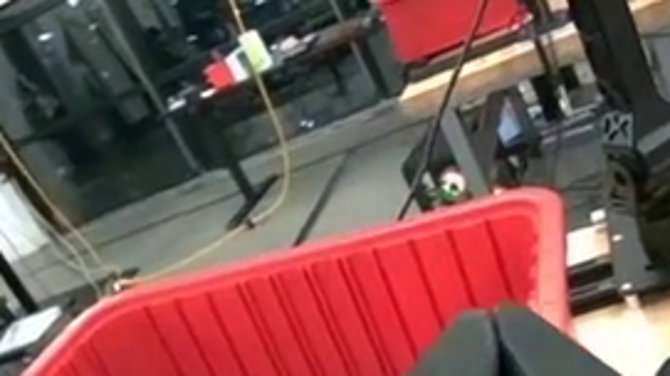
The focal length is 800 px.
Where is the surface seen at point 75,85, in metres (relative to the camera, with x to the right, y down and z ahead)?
(-1.570, -0.625, 5.119)

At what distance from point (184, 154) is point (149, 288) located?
4.585m

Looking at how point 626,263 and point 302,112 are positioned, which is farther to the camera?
point 302,112

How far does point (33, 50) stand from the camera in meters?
5.088

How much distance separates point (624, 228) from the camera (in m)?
0.867

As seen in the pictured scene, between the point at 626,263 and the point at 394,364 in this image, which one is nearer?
the point at 394,364

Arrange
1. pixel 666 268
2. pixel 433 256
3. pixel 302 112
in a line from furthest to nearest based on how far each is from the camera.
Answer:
pixel 302 112, pixel 666 268, pixel 433 256

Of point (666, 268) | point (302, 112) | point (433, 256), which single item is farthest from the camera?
point (302, 112)

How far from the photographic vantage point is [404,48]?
7.664 feet

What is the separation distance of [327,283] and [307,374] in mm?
94

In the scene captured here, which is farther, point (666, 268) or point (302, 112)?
point (302, 112)

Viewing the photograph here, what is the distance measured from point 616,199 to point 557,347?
2.427 ft

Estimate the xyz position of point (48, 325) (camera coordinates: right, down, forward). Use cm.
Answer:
(-135.6, 65.9, 398.0)

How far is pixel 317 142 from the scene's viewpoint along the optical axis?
4976mm

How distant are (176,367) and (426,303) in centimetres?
24.2

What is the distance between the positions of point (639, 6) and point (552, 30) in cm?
22.1

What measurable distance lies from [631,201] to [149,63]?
14.908 feet

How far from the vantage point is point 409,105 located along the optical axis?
2.109 meters

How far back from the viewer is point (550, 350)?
3.39 inches

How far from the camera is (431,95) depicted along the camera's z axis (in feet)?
6.825

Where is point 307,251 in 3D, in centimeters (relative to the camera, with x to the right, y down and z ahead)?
(-2.1, 5.3, 67.1)

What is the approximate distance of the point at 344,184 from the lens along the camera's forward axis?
4478 mm

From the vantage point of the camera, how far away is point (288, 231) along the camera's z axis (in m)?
4.052
